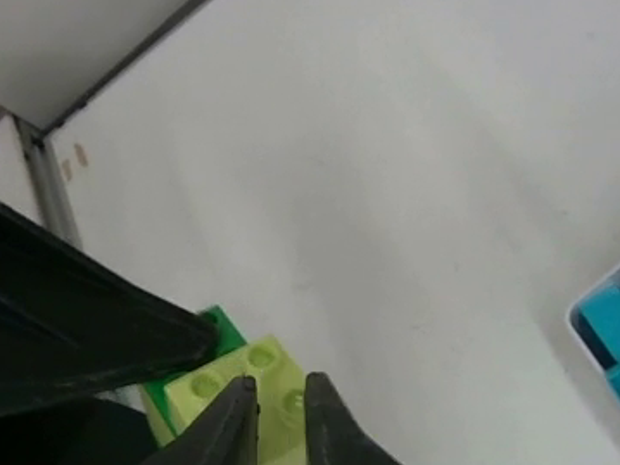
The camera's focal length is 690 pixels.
Compute the distance along the gripper's forward axis from the finger tips to the yellow-green lego near (261, 360). -> 0.6 in
Could you work out how far sideways the hand must move to line up with the yellow-green lego near (261, 360)? -> 0.2 in left
